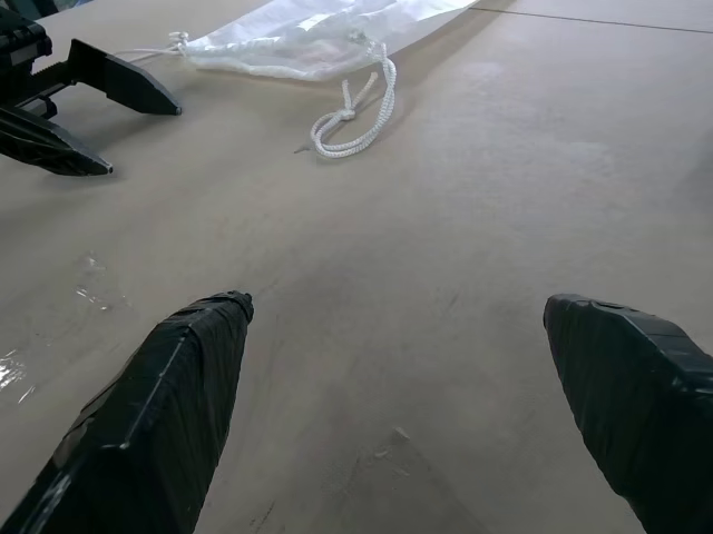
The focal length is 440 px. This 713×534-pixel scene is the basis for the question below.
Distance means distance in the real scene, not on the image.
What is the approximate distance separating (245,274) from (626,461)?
0.417 feet

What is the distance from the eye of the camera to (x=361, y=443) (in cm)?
11.1

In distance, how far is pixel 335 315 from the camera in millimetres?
141

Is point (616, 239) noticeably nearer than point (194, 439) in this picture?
No

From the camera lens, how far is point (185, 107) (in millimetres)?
268

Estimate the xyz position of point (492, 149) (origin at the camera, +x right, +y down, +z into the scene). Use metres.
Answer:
(0.061, -0.050, 0.185)

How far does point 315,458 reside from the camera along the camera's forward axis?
0.361 feet

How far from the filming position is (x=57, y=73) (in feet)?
0.84

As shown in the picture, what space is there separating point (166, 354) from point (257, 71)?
259 mm

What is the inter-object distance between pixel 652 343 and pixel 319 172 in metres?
0.15

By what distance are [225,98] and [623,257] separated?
231mm

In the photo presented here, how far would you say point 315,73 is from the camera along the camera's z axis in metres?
0.26

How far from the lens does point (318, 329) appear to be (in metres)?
0.14

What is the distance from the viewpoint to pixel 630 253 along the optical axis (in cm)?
13.6

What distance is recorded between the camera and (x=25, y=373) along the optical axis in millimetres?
145

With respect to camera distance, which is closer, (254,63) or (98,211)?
(98,211)

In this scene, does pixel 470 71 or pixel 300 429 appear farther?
pixel 470 71

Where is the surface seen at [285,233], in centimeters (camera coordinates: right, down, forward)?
(-2.5, -1.4, 17.2)

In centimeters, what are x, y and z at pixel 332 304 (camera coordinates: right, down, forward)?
(-0.6, 1.2, 14.4)

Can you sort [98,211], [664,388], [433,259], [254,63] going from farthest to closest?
[254,63] → [98,211] → [433,259] → [664,388]

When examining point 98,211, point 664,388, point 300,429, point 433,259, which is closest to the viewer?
point 664,388

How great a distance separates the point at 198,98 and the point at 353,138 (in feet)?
0.42

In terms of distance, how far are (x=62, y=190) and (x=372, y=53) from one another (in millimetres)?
186
